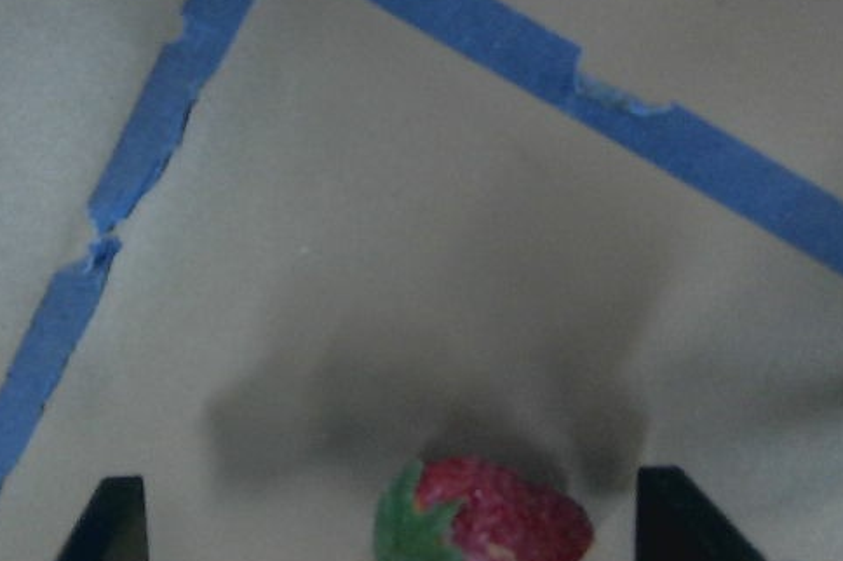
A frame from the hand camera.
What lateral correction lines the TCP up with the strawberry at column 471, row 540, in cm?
right 1.1 cm

